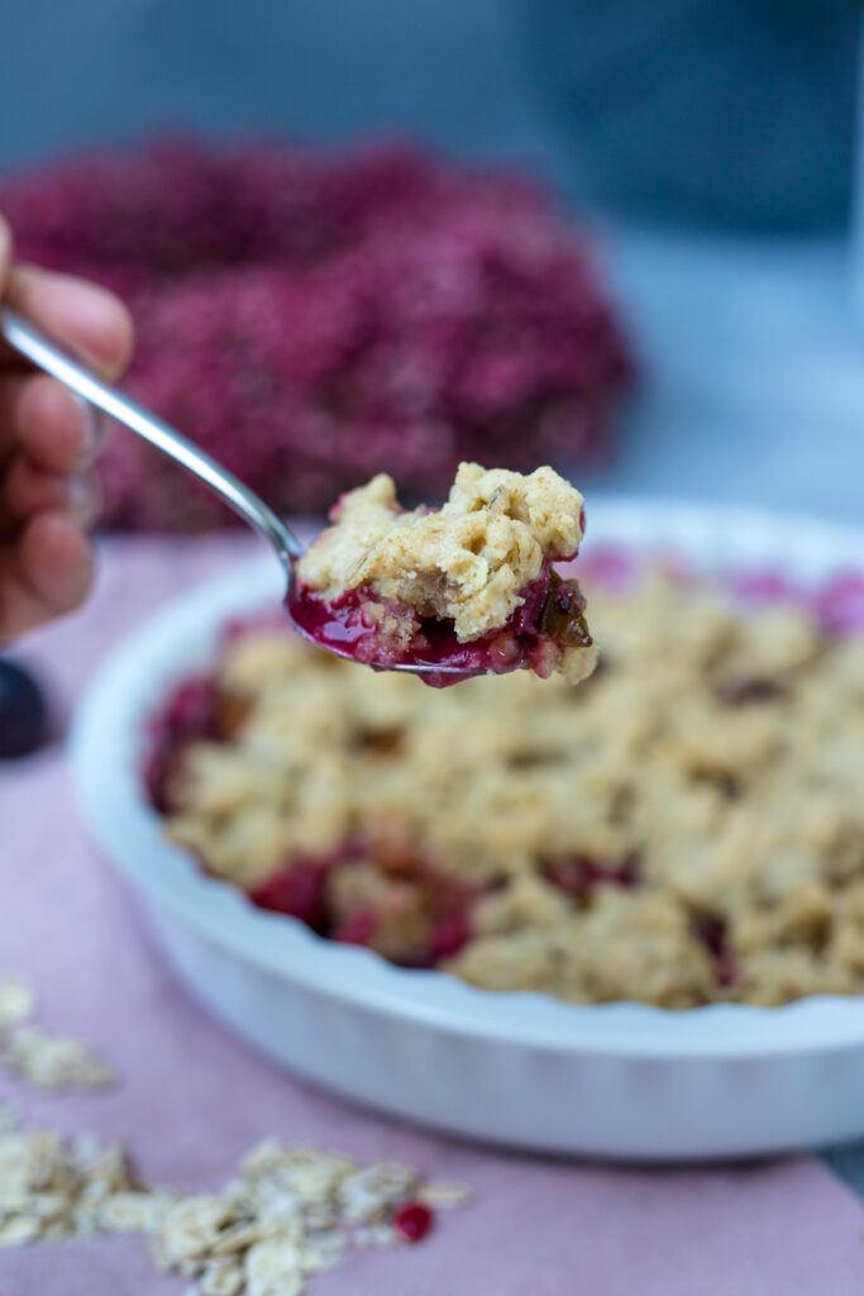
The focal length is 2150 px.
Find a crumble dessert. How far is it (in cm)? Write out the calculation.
Location: (452, 579)
Edges: (297, 581), (572, 581)
Size in pixels = 572 - 297 = 275 px
Actual size ≈ 5.0 cm
Depth = focal length × actual size / size in pixels = 2150 × 5.0 / 275 = 39.1 cm
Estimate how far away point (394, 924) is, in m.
0.509
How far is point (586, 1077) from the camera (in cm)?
45.5
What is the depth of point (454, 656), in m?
0.392
